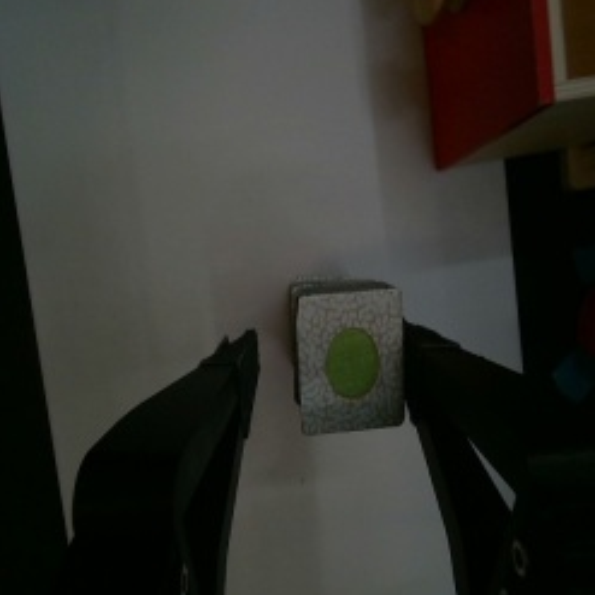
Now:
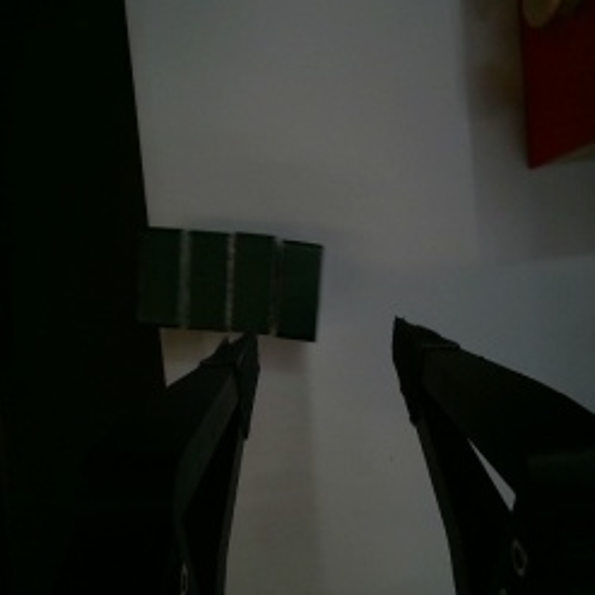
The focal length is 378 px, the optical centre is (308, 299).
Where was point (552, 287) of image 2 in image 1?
[463, 292]
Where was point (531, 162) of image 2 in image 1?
[438, 164]
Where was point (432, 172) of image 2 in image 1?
[335, 177]
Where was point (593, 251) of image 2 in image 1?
[502, 253]
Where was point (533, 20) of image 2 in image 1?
[421, 18]
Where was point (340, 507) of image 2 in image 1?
[249, 537]
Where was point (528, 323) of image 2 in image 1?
[440, 330]
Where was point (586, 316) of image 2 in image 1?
[497, 319]
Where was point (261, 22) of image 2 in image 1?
[143, 19]
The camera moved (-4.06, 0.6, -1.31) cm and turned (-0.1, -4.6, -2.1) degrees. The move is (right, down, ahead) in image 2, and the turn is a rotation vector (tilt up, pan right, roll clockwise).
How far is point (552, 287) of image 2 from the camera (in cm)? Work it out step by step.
Match in image 1: (463, 292)
Lens distortion: small
With the camera's turn undone = (463, 292) rotated by (0.1, 4.6, 2.1) degrees = (500, 298)
Disparity in x = 500 − 552 = -52 px
Pixels from centre = 500 − 308 = 192 px
Depth = (focal length × move right − pixels from centre × move ahead) / disparity = (378 × (-4.06) − 192 × (-1.31)) / (-52) = (-1534.68 − (-251.52)) / (-52) = -1283.16 / (-52) = 24.7 cm
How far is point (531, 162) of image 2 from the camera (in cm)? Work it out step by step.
Match in image 1: (438, 164)
Lens distortion: small, but non-square pixels can throw off triangulation
Depth ≈ 23.1 cm
